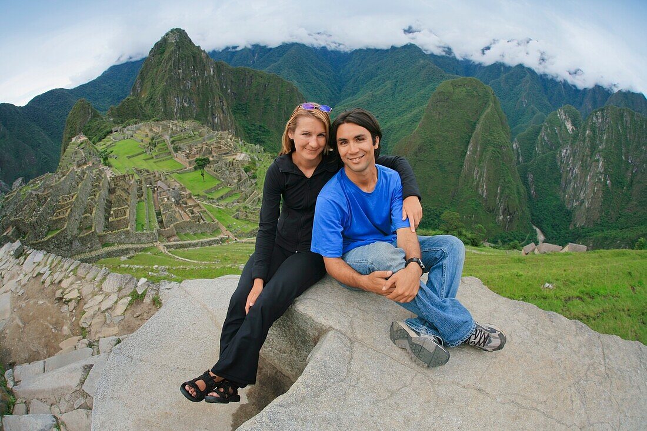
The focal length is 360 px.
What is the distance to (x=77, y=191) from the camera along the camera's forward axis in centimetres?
2309

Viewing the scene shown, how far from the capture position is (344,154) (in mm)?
3357

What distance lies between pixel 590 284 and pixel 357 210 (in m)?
5.94

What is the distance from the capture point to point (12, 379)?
4.59 m

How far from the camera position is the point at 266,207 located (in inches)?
152

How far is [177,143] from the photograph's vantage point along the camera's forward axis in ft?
194

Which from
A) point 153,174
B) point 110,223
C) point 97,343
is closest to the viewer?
point 97,343

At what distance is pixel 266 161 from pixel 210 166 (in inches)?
670

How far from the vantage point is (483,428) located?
2715 mm

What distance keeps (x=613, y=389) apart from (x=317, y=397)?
287cm

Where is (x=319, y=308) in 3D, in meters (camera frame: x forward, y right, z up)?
(3.58, -0.04, -0.94)

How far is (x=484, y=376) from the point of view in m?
3.15

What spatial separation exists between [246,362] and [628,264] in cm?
949

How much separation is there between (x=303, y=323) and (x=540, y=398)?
2.20m

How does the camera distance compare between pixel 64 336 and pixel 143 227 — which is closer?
pixel 64 336

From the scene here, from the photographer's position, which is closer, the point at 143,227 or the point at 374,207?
the point at 374,207

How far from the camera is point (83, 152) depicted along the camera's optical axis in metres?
48.7

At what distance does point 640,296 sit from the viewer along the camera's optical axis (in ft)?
21.0

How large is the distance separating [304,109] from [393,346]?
2.44 meters

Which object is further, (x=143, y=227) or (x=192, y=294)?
(x=143, y=227)

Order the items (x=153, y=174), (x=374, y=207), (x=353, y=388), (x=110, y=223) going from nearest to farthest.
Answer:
1. (x=353, y=388)
2. (x=374, y=207)
3. (x=110, y=223)
4. (x=153, y=174)

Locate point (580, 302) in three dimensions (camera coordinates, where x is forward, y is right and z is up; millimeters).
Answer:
(6129, 4439, -1502)

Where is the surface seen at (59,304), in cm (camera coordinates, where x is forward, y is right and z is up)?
(599, -446, -151)
